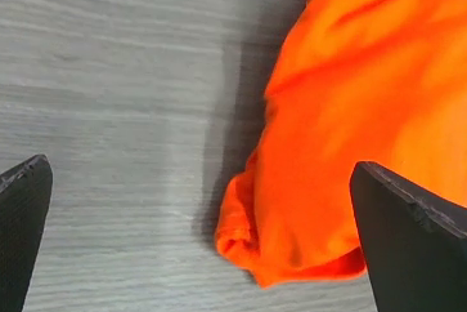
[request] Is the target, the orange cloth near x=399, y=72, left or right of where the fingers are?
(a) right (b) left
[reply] (a) right
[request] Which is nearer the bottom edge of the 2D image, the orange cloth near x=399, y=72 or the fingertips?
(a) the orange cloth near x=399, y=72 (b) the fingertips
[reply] (b) the fingertips
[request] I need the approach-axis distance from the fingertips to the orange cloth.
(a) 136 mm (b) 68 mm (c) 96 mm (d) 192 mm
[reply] (c) 96 mm
